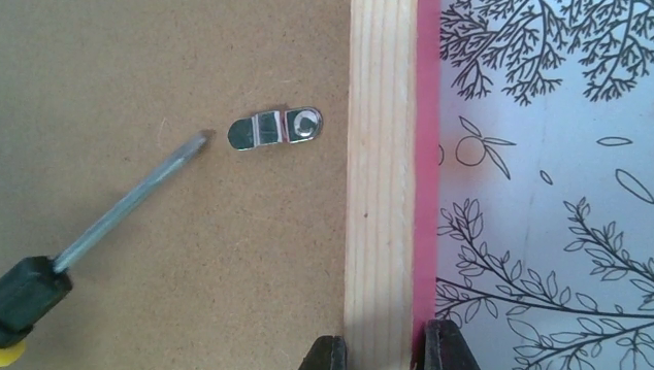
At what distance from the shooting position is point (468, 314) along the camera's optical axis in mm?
95

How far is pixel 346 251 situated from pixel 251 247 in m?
0.03

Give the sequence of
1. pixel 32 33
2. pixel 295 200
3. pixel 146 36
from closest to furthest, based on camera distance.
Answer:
pixel 295 200 < pixel 146 36 < pixel 32 33

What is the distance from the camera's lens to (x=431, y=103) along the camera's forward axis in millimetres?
94

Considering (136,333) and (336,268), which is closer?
(336,268)

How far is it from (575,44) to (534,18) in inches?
0.41

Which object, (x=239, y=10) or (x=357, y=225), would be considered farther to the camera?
(x=239, y=10)

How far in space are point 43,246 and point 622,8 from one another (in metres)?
0.17

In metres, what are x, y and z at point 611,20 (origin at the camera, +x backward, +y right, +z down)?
(-0.087, 0.057, -0.033)

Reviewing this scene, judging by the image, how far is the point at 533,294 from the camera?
9.0 cm

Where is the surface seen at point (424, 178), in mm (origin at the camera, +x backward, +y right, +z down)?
(-90, 20, -1)

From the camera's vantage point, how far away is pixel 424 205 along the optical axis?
0.09 metres

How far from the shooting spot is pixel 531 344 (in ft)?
0.29

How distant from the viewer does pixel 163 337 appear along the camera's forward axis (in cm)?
11.8

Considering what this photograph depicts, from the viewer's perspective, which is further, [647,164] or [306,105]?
[306,105]

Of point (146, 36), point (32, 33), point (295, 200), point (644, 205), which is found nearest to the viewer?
point (644, 205)

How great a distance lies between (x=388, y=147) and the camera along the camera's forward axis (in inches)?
3.38

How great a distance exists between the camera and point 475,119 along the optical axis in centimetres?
9.8

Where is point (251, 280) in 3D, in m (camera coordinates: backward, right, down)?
(-0.107, -0.018, 0.023)

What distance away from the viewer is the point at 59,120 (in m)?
0.14

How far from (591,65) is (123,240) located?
124 millimetres

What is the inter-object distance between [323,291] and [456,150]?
44 mm

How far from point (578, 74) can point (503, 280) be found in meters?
0.05
